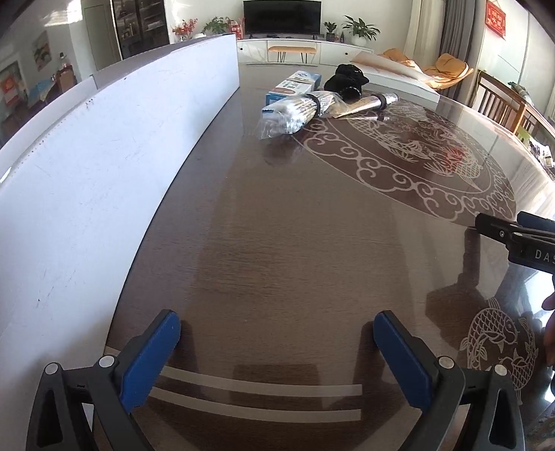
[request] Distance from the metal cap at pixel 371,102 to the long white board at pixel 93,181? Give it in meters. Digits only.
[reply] 0.317
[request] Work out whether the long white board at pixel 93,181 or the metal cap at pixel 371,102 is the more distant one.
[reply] metal cap
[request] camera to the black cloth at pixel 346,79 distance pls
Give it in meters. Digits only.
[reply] 0.282
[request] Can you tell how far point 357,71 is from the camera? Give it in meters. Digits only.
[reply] 0.313
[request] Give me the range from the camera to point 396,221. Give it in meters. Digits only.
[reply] 0.152
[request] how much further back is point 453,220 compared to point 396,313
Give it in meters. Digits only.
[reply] 0.045
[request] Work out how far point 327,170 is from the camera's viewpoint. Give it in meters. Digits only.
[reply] 0.185
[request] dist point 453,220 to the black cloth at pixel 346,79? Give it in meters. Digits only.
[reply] 0.250
